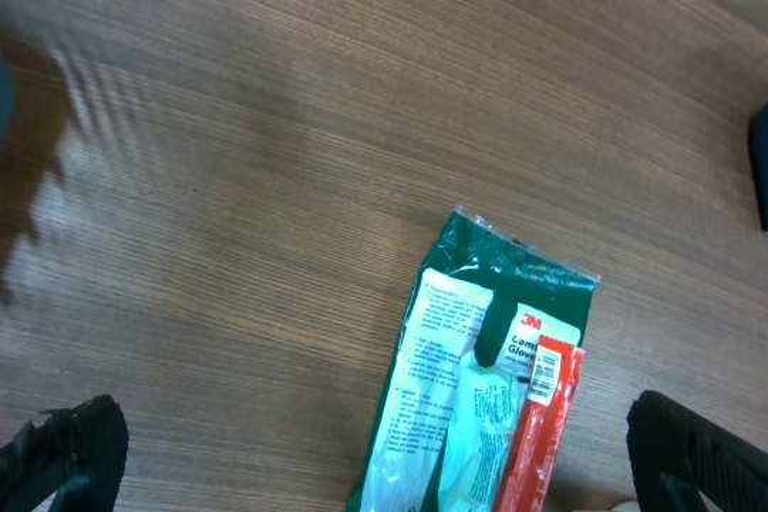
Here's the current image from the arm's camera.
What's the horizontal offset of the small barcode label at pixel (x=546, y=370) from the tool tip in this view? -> Approximately 96 mm to the right.
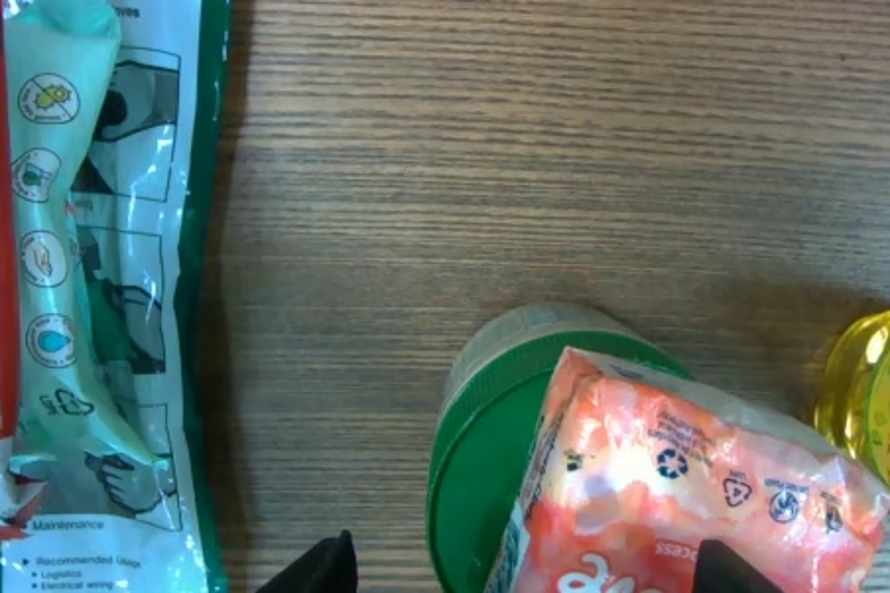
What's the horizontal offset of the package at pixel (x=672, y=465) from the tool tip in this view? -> Approximately 22 mm to the right.
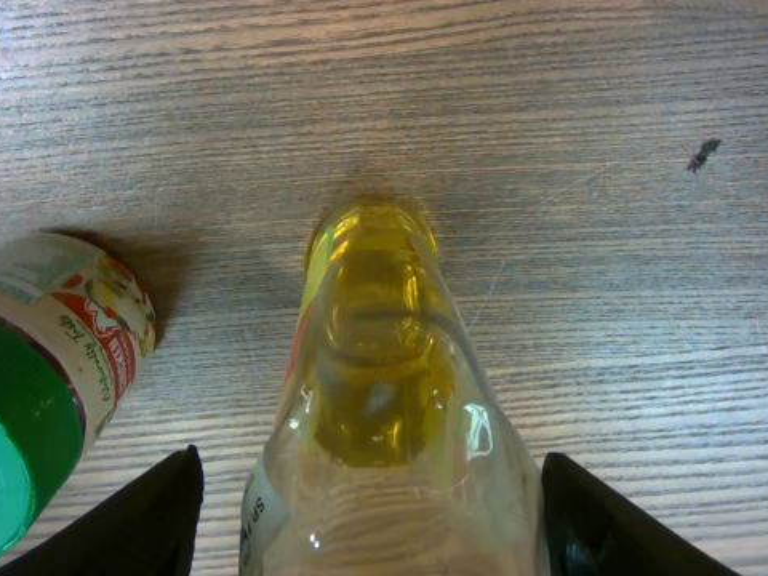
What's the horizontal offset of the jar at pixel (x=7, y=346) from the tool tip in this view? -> Approximately 86 mm to the left.
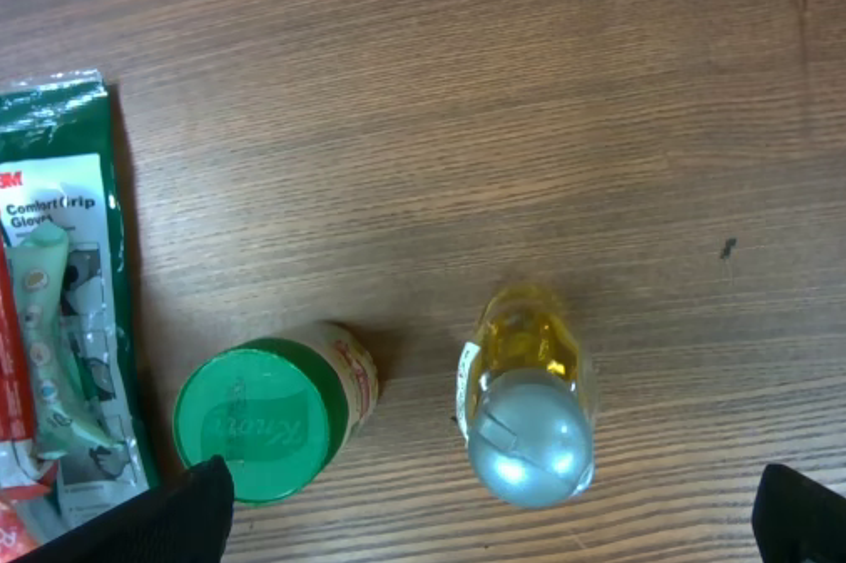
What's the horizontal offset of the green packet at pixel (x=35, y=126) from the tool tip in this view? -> Approximately 251 mm to the left.
